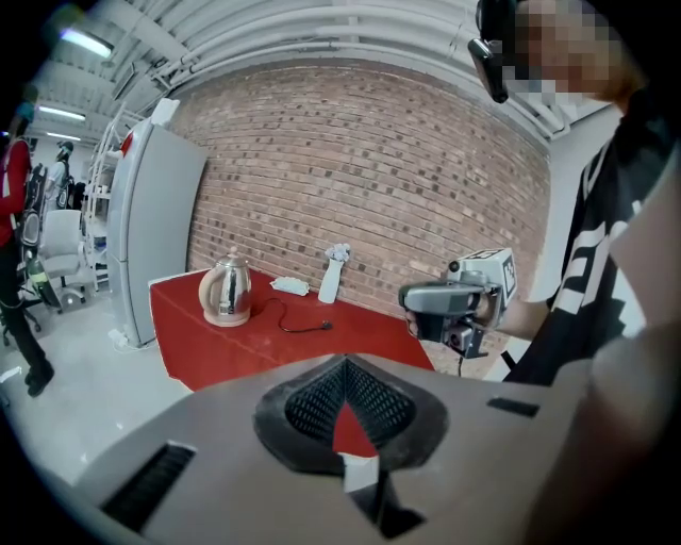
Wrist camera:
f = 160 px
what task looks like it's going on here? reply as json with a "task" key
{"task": "using hand-held grippers around a tabletop setup, probably to record handling of the items"}

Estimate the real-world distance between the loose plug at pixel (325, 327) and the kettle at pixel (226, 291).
Close to 0.376 m.

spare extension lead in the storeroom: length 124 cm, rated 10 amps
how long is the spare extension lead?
124 cm

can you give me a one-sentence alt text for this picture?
a fisheye view of a room where someone holds a gripper device beside a table with a few household items on it.

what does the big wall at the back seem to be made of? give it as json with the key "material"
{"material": "brick"}

